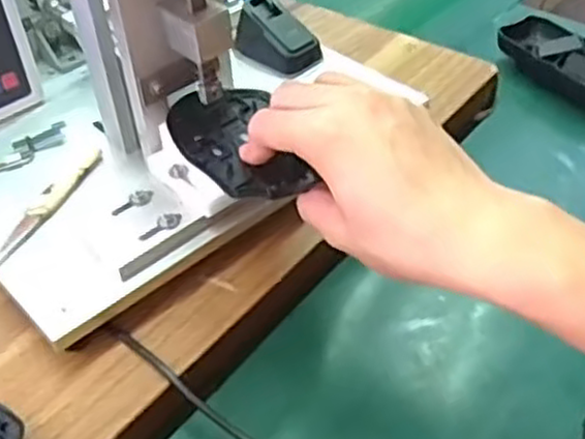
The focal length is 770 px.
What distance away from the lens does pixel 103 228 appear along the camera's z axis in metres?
0.461

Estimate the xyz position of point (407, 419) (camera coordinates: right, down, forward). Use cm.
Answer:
(6.3, 11.0, 42.9)

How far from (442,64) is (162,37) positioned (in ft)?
0.877

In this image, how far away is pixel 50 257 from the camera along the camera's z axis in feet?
1.474

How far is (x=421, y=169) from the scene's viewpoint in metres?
0.352

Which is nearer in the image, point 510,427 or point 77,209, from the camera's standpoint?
point 510,427

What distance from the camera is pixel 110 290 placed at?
1.412 ft

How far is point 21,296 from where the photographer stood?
0.430 meters

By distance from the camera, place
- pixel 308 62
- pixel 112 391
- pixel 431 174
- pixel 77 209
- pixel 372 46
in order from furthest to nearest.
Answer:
pixel 372 46 → pixel 308 62 → pixel 77 209 → pixel 112 391 → pixel 431 174

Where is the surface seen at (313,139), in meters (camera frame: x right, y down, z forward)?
(0.010, -0.038, 0.362)

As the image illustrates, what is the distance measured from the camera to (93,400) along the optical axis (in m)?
0.405

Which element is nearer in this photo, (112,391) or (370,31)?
(112,391)

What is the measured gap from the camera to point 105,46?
461 mm

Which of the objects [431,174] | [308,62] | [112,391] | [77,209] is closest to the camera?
[431,174]

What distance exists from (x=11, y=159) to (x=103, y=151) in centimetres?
6.0

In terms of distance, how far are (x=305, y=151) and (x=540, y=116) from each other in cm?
31.4

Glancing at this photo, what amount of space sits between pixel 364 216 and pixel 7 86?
1.051ft

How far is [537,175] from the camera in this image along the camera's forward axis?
562 millimetres

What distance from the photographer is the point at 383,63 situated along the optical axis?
2.074ft

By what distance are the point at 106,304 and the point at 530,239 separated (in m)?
0.229

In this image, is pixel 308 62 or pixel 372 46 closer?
pixel 308 62

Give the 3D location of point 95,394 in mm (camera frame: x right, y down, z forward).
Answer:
(-103, 92, 407)

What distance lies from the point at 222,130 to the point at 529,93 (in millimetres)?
300
